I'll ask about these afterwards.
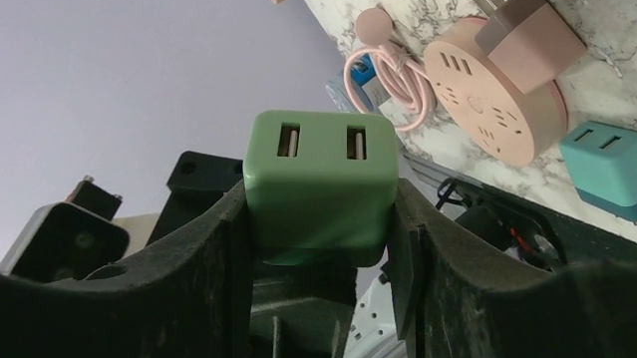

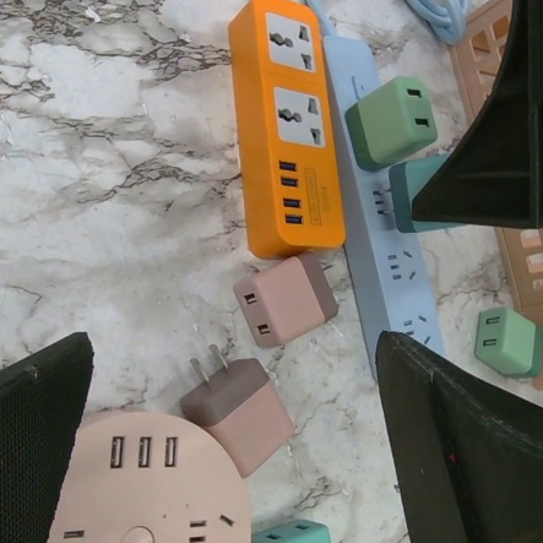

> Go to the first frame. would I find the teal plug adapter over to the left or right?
Right
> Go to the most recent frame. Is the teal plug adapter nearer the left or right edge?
Right
